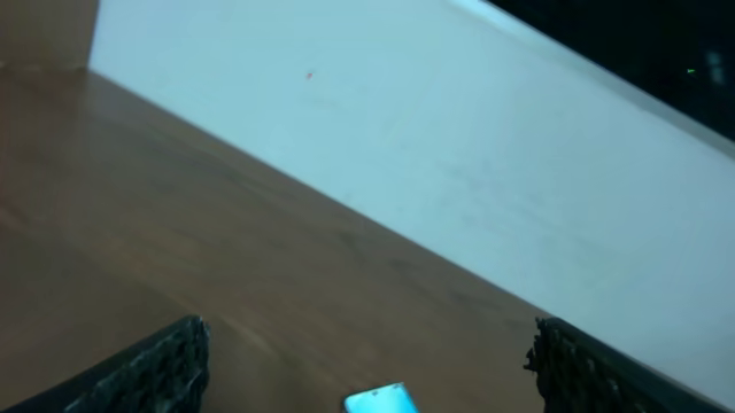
The nearer to the camera, of point (161, 316) and point (511, 264), is point (161, 316).
The camera is separated from point (397, 161) by 24.0 inches.
The Euclidean distance from point (641, 76) to point (161, 316) measures 26.2 inches.
In camera coordinates, point (535, 60) has a depth of 21.0 inches.
Measured in 3D, the distance from point (397, 161) to point (511, 264) is 10.5 inches.
The camera sees point (257, 100) at a depth of 23.7 inches.
